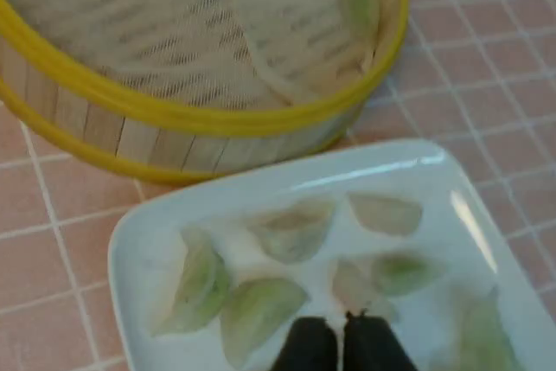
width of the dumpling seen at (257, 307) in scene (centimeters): 3.1
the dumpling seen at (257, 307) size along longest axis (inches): 2.0
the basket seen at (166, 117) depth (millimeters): 390
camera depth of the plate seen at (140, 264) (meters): 0.392
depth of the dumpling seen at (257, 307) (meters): 0.405
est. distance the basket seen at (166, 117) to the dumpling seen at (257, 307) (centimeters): 10.8
